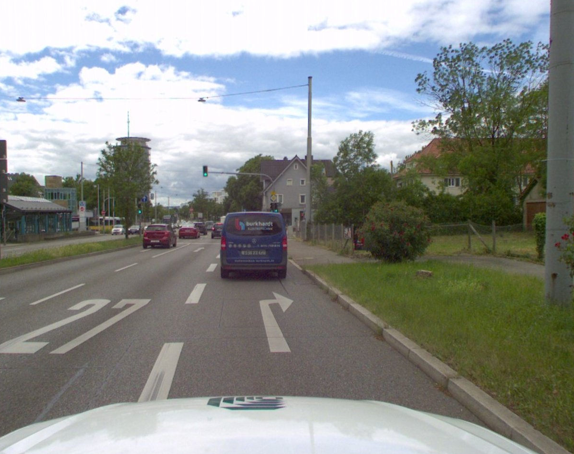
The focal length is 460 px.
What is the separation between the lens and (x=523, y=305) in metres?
6.90

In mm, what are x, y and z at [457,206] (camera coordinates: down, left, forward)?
(-1386, -11441, 33275)

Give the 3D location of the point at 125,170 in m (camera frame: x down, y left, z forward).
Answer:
(-4.16, 12.20, 33.22)

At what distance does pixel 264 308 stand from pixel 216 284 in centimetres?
361

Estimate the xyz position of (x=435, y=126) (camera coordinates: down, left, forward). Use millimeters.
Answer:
(-8381, -12211, 40493)

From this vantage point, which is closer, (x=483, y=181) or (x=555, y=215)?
(x=555, y=215)

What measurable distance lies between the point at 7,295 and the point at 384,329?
7.84 metres

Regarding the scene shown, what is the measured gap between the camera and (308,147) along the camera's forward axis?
3290cm

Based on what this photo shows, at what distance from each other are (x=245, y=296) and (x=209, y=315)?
1990 mm

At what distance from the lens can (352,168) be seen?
3300cm

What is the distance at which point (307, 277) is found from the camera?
42.5 feet

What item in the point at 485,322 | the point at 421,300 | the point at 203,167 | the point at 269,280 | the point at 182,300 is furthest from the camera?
the point at 203,167

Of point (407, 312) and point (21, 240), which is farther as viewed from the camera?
point (21, 240)

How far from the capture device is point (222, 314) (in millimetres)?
7749

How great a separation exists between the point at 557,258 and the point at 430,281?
446 centimetres

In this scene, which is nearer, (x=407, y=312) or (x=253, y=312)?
(x=407, y=312)

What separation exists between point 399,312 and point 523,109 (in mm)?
38329

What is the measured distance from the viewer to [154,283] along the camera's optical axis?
1163 cm

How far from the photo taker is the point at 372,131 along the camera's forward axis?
31.3m

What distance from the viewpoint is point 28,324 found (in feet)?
21.9

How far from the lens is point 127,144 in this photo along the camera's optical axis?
32269 millimetres

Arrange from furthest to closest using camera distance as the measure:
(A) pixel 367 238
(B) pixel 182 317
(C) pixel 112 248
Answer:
(C) pixel 112 248
(A) pixel 367 238
(B) pixel 182 317

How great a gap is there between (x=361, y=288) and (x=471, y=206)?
27228mm
